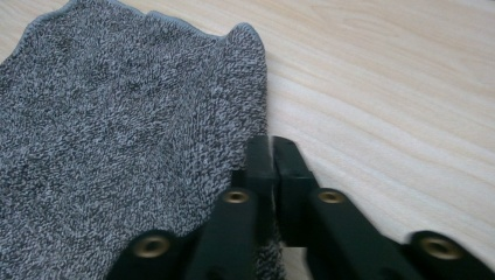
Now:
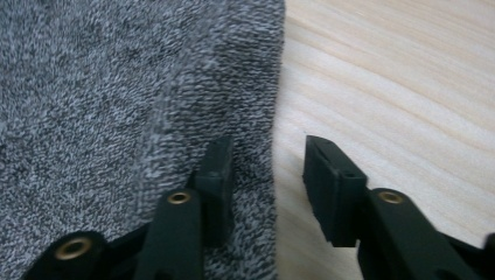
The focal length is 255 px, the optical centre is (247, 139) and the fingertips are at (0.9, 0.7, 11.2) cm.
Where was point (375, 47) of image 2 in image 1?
[336, 76]
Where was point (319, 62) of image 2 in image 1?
[290, 90]
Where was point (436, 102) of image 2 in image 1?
[387, 121]
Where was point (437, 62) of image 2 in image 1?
[388, 88]
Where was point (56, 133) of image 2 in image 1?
[69, 154]
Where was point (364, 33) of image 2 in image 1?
[328, 65]
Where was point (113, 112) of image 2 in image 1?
[117, 136]
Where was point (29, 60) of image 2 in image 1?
[49, 94]
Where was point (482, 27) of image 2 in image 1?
[426, 58]
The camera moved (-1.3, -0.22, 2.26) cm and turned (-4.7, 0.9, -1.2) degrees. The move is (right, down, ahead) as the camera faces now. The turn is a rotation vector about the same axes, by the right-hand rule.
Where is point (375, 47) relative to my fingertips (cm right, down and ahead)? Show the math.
In image 1: (336, 76)
Lens distortion: small
Corrected for the turn = (336, 76) rotated by (4.7, -0.9, 1.2) degrees = (335, 56)
Shift in x = 335 - 375 = -40 px
Pixels from centre = 335 - 247 = 88 px
Depth = (focal length * move right - pixels from centre * move ahead) / shift = (255 * (-1.3) - 88 * 2.26) / (-40) = (-331.5 - 198.88) / (-40) = -530.38 / (-40) = 13.3 cm
Right of the camera ~ 6.8 cm
Down from the camera ~ -4.9 cm
From the fingertips = (right, down, depth) - fingertips = (6.8, -4.9, 13.3) - (0.9, 0.7, 11.2) = (5.9, -5.6, 2.1) cm
Between the fingers? no
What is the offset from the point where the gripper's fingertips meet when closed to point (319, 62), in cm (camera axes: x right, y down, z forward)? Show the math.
In image 1: (290, 90)
Lens distortion: small
Corrected for the turn = (290, 90) rotated by (4.7, -0.9, 1.2) degrees = (288, 69)
Shift in x = 288 - 319 = -31 px
Pixels from centre = 288 - 247 = 41 px
Depth = (focal length * move right - pixels from centre * move ahead) / shift = (255 * (-1.3) - 41 * 2.26) / (-31) = (-331.5 - 92.66) / (-31) = -424.16 / (-31) = 13.7 cm
Right of the camera = (x - centre x) * depth / focal length = (319 - 247) * 13.7 / 255 = 3.9 cm
Down from the camera = (y - centre y) * depth / focal length = (62 - 139) * 13.7 / 255 = -4.1 cm
From the fingertips = (right, down, depth) - fingertips = (3.9, -4.1, 13.7) - (0.9, 0.7, 11.2) = (3.0, -4.8, 2.5) cm
Between the fingers? no
